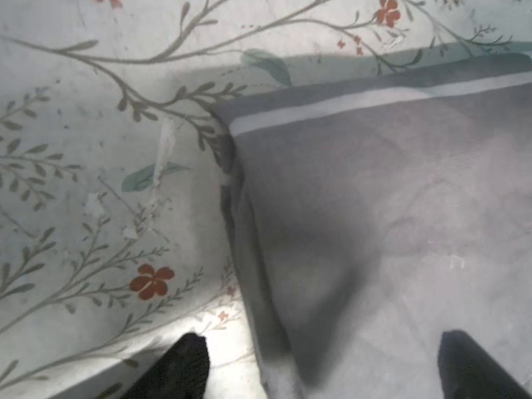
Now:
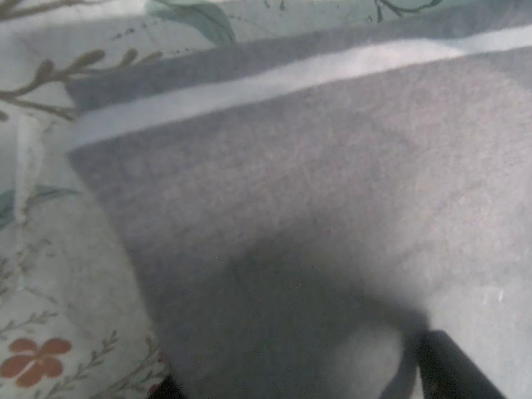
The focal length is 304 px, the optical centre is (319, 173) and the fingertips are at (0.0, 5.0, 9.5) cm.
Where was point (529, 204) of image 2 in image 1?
[480, 200]
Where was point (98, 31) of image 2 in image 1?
[212, 71]
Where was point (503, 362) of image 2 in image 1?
[469, 321]
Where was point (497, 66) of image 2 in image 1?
[451, 105]
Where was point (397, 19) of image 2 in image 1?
[391, 73]
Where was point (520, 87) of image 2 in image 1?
[467, 119]
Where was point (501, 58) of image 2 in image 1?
[454, 100]
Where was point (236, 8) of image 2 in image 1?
[292, 61]
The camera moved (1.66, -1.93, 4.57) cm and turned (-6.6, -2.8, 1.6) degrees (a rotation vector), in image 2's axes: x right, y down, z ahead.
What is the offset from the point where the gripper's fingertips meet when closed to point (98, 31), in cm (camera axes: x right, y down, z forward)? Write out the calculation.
Match in image 1: (212, 71)
Lens distortion: small
With the camera's turn undone = (212, 71) rotated by (6.6, 2.8, -1.6) degrees = (221, 35)
Shift in x = 221 - 98 = 123 px
Pixels from centre = 221 - 319 = -98 px
Depth = (focal length * move right - pixels from centre * move ahead) / shift = (304 * 1.66 - (-98) * 4.57) / 123 = (504.64 - (-447.86)) / 123 = 952.5 / 123 = 7.7 cm
Right of the camera ~ -5.7 cm
Down from the camera ~ -3.4 cm
Offset = (right, down, depth) - fingertips = (-5.7, -3.4, 7.7) - (0.0, 5.0, 9.5) = (-5.7, -8.4, -1.8) cm
Between the fingers? no
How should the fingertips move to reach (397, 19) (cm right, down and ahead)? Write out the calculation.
Match in image 1: (391, 73)
Lens distortion: small
With the camera's turn undone = (391, 73) rotated by (6.6, 2.8, -1.6) degrees = (407, 28)
Shift in x = 407 - 397 = 10 px
Pixels from centre = 407 - 319 = 88 px
Depth = (focal length * move right - pixels from centre * move ahead) / shift = (304 * 1.66 - 88 * 4.57) / 10 = (504.64 - 402.16) / 10 = 102.48 / 10 = 10.2 cm
Right of the camera ~ 2.6 cm
Down from the camera ~ -4.9 cm
Offset = (right, down, depth) - fingertips = (2.6, -4.9, 10.2) - (0.0, 5.0, 9.5) = (2.6, -9.9, 0.7) cm
Between the fingers? no
